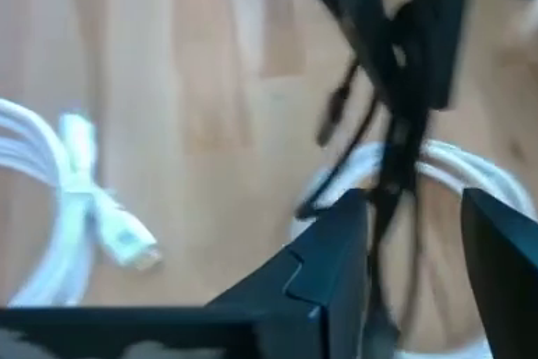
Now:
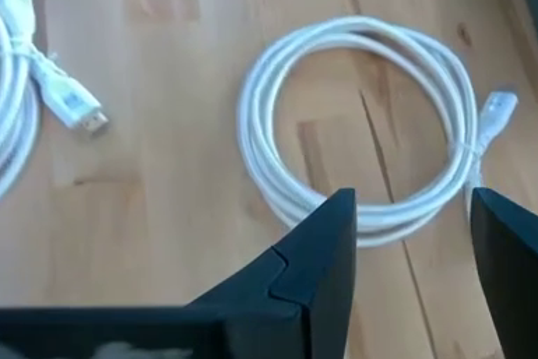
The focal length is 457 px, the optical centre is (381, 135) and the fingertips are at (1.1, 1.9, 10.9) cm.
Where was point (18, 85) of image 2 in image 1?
[75, 225]
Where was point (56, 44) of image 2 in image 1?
[114, 177]
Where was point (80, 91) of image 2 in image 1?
[135, 227]
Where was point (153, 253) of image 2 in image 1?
out of view
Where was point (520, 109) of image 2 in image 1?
out of view
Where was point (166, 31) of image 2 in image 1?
[221, 159]
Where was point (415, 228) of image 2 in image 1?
out of view
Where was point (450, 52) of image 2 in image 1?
[506, 174]
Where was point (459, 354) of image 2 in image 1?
out of view
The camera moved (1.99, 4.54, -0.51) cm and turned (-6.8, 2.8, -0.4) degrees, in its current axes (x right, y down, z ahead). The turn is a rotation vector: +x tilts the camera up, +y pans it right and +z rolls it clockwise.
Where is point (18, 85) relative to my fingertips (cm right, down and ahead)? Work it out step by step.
Same point in image 1: (75, 225)
Lens distortion: small
With the camera's turn undone = (75, 225) rotated by (6.8, -2.8, 0.4) degrees = (46, 170)
Disparity in y = 170 − 85 = 85 px
Pixels from centre = 170 − 135 = 35 px
Depth = (focal length × move down − pixels from centre × move ahead) ÷ disparity = (457 × 4.54 − 35 × (-0.51)) ÷ 85 = (2074.78 − (-17.85)) ÷ 85 = 2092.63 ÷ 85 = 24.6 cm
Right of the camera ≈ -19.8 cm
Down from the camera ≈ -2.7 cm
Offset = (right, down, depth) − fingertips = (-19.8, -2.7, 24.6) − (1.1, 1.9, 10.9) = (-20.9, -4.6, 13.7) cm
Would closing now pinch that exact spot? no
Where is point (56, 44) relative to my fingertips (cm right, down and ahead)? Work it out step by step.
Same point in image 1: (114, 177)
Lens distortion: small
With the camera's turn undone = (114, 177) rotated by (6.8, -2.8, 0.4) degrees = (84, 121)
Disparity in y = 121 − 44 = 77 px
Pixels from centre = 121 − 135 = -14 px
Depth = (focal length × move down − pixels from centre × move ahead) ÷ disparity = (457 × 4.54 − (-14) × (-0.51)) ÷ 77 = (2074.78 − 7.14) ÷ 77 = 2067.64 ÷ 77 = 26.9 cm
Right of the camera ≈ -19.4 cm
Down from the camera ≈ -5.4 cm
Offset = (right, down, depth) − fingertips = (-19.4, -5.4, 26.9) − (1.1, 1.9, 10.9) = (-20.5, -7.3, 16.0) cm
Would closing now pinch that exact spot? no
